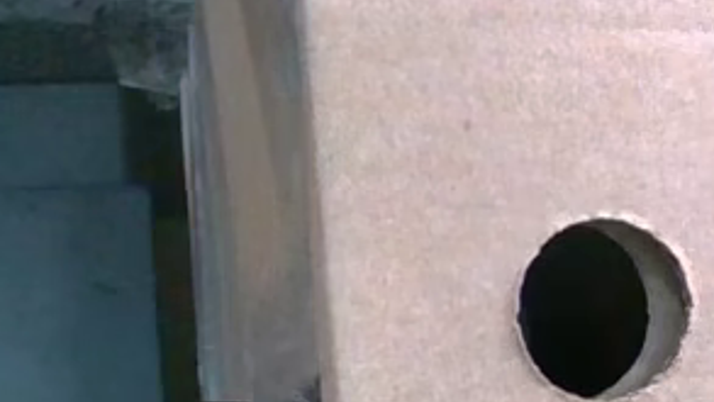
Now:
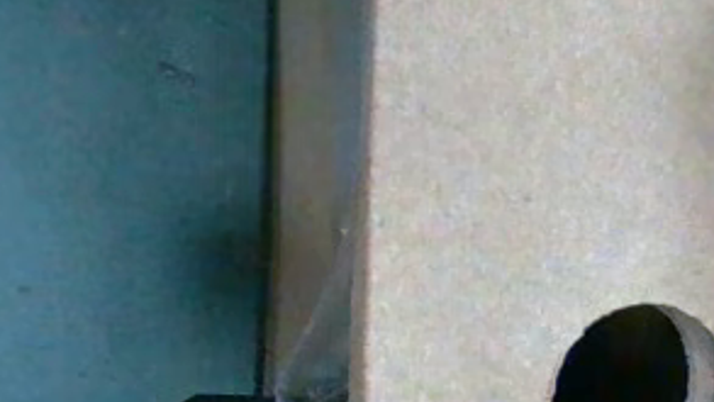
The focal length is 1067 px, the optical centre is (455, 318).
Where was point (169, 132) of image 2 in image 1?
[102, 321]
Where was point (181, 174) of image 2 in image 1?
[111, 343]
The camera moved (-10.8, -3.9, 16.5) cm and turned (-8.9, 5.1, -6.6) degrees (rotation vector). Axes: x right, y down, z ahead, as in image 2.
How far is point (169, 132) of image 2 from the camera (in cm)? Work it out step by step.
In image 1: (102, 321)
Lens distortion: small
Without the rotation = (102, 321) rotated by (8.9, -5.1, 6.6) degrees = (-1, 103)
Disparity in x = -1 - 169 = -170 px
Pixels from centre = -1 - 455 = -456 px
Depth = (focal length × move right - pixels from centre × move ahead) / disparity = (1067 × (-10.8) - (-456) × 16.5) / (-170) = (-11523.6 - (-7524)) / (-170) = -3999.6 / (-170) = 23.5 cm
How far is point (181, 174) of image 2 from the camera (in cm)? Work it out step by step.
In image 1: (111, 343)
Lens distortion: small
Without the rotation = (111, 343) rotated by (8.9, -5.1, 6.6) degrees = (7, 127)
Disparity in x = 7 - 181 = -174 px
Pixels from centre = 7 - 455 = -448 px
Depth = (focal length × move right - pixels from centre × move ahead) / disparity = (1067 × (-10.8) - (-448) × 16.5) / (-174) = (-11523.6 - (-7392)) / (-174) = -4131.6 / (-174) = 23.7 cm
